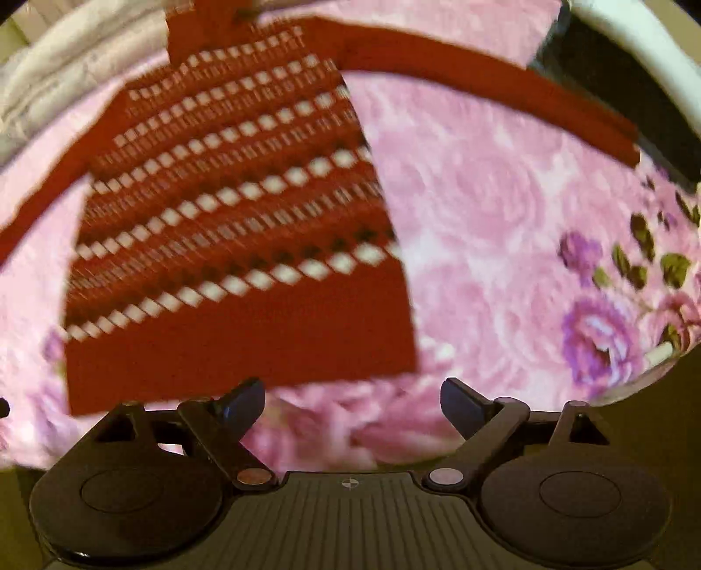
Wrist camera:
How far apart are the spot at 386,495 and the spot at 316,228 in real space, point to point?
10.8 in.

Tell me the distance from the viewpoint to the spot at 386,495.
2.3 in.

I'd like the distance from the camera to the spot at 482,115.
13.3 in.

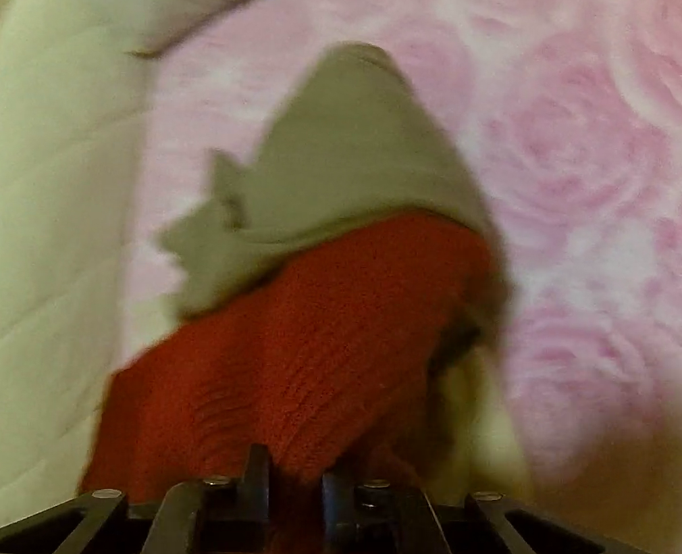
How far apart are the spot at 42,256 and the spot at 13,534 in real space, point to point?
28.8 in.

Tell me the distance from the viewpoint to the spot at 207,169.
22.4 in.

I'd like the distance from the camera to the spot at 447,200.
11.0 in.

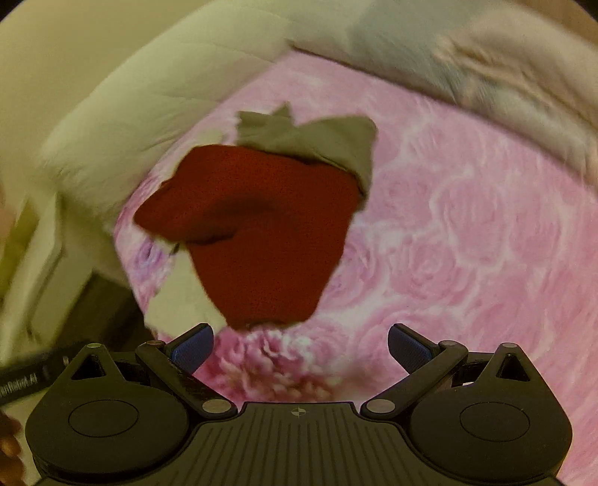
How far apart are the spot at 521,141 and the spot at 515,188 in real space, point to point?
5.6 in.

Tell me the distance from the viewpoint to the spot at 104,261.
29.8 in.

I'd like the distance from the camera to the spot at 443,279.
14.6 in.

